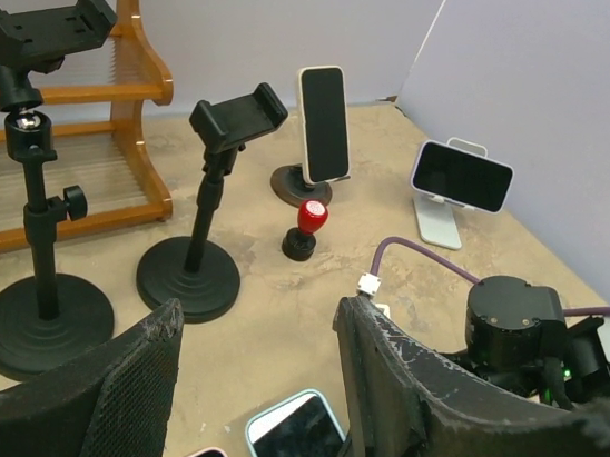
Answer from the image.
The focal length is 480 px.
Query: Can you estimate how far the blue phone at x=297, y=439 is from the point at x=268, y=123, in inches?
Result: 11 in.
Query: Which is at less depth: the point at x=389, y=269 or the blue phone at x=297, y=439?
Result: The blue phone at x=297, y=439.
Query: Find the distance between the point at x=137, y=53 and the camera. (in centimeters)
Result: 52 cm.
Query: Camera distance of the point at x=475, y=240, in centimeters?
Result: 75 cm.
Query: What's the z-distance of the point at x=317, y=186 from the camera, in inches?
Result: 27 in.
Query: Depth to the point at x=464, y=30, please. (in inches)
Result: 36 in.
